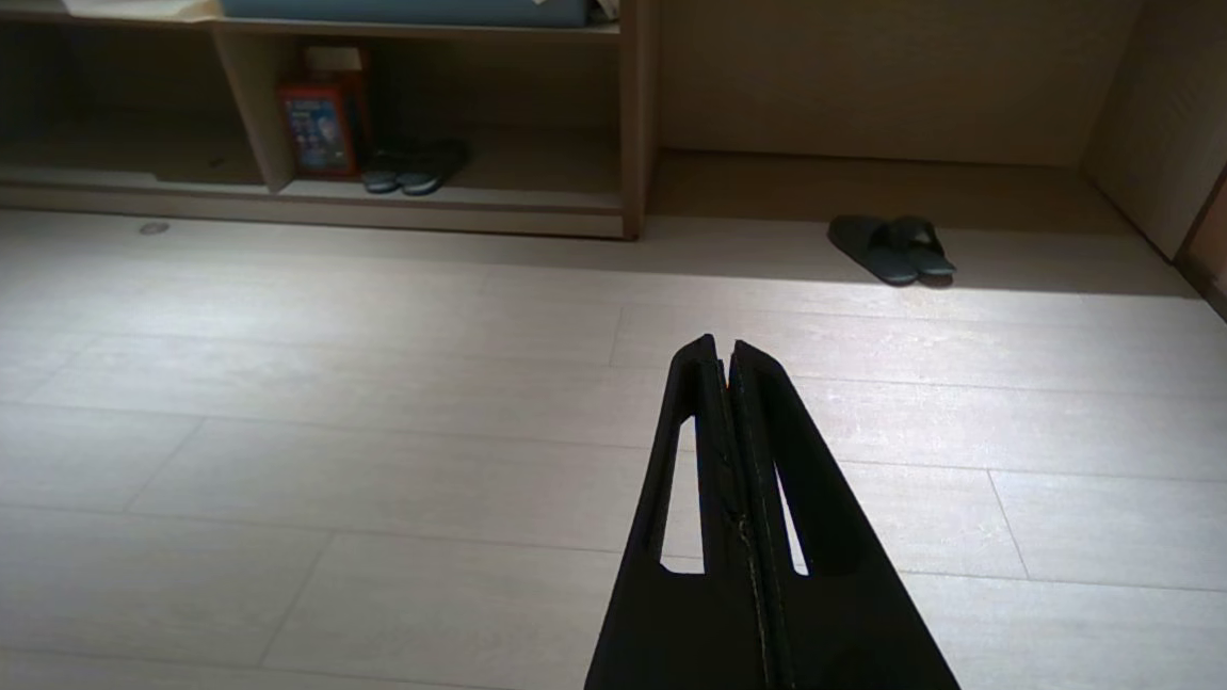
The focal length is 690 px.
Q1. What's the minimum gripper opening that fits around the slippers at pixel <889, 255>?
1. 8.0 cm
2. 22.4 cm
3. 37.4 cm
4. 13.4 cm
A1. 2

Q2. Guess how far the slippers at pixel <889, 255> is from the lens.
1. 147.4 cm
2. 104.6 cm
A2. 1

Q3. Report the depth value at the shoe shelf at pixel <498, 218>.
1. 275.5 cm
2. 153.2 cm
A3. 2

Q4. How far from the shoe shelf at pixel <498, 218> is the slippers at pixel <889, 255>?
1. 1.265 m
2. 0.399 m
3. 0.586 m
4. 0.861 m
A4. 4

